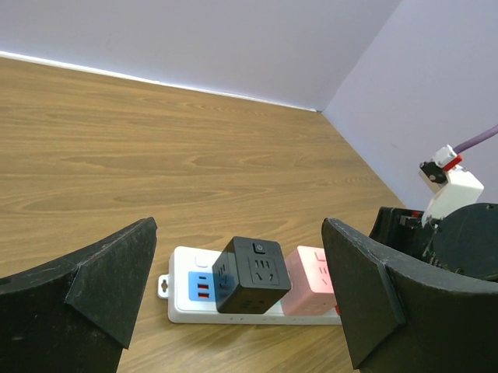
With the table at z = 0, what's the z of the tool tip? 217 mm
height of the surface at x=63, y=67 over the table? 0 mm
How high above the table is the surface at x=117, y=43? 54 mm
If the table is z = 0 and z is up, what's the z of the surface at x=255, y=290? 84 mm
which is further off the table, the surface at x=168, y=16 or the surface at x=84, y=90 the surface at x=168, y=16
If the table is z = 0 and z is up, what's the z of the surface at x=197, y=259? 34 mm
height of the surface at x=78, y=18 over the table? 80 mm
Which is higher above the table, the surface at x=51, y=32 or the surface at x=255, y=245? the surface at x=255, y=245
